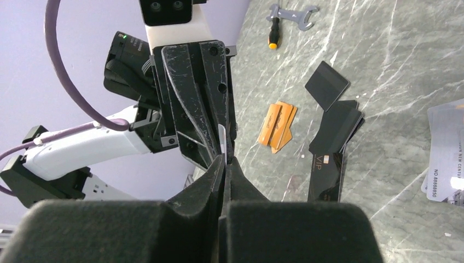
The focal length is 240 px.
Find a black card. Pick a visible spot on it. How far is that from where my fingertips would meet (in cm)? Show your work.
Where the fingertips would meet: pixel (227, 160), depth ~ 14.9 cm
Black card: pixel (326, 86), depth ~ 37.5 cm
Ahead = object depth - fingertip depth = 37.5 - 14.9 = 22.6 cm
Right of the fingertips ~ 14.8 cm
Down from the fingertips ~ -8.8 cm
Distance = sqrt(ahead**2 + right**2 + down**2) = sqrt(22.6**2 + 14.8**2 + (-8.8)**2) = 28.4 cm
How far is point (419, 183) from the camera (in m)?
0.228
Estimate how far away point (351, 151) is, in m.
0.306
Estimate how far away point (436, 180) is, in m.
0.212
